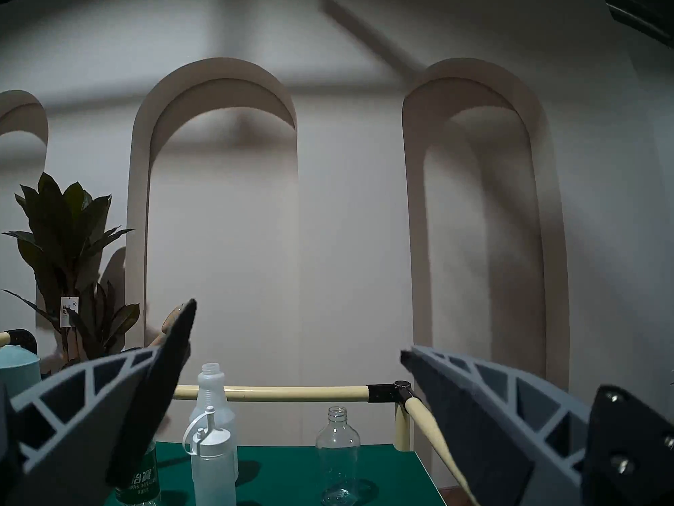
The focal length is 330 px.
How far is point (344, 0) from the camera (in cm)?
157.4
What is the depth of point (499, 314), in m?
1.601
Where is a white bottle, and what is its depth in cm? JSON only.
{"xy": [212, 447], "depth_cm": 37.3}
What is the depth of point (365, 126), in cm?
150.6
